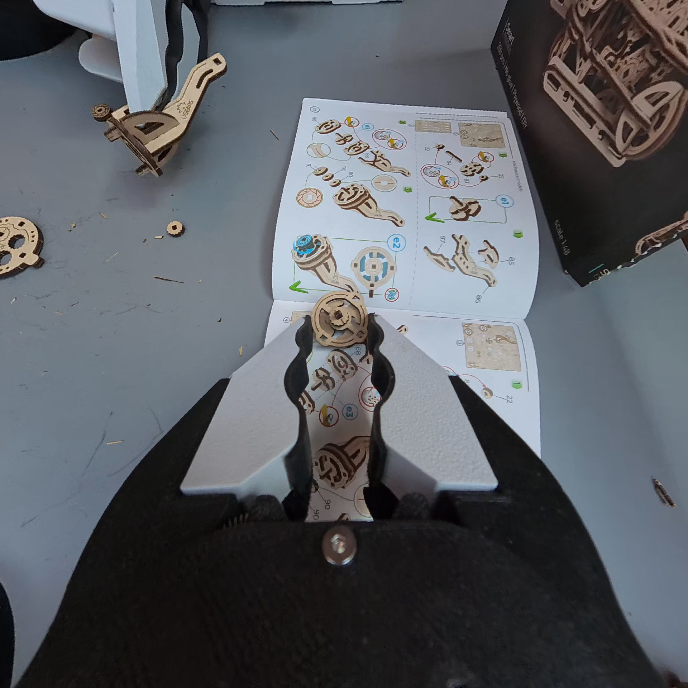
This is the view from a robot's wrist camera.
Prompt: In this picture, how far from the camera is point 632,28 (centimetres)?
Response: It's 11.9 cm away.

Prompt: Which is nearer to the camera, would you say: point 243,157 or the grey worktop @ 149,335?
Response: I'd say the grey worktop @ 149,335.

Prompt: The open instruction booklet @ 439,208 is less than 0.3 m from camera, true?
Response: yes

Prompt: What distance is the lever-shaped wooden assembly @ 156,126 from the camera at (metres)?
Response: It's about 0.150 m away.

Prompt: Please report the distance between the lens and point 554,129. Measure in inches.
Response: The depth is 6.4 in.

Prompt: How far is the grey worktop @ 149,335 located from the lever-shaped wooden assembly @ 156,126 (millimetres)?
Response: Estimated: 109 mm.

